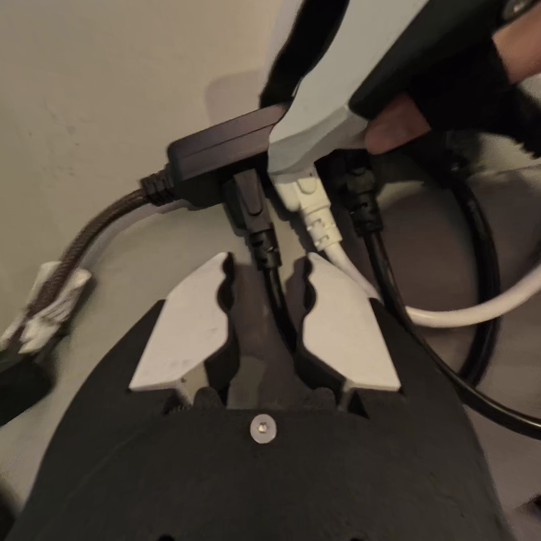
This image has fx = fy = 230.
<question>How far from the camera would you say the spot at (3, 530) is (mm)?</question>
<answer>About 141 mm.</answer>
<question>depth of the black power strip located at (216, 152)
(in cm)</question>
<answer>It's about 11.8 cm away.</answer>
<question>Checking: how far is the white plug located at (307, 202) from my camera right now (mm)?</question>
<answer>122 mm from the camera.</answer>
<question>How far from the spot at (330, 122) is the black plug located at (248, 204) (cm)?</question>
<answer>~5.6 cm</answer>
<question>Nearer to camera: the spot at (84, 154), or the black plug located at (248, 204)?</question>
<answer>It's the black plug located at (248, 204).</answer>
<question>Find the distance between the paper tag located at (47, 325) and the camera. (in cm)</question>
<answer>I'd estimate 14.1 cm.</answer>
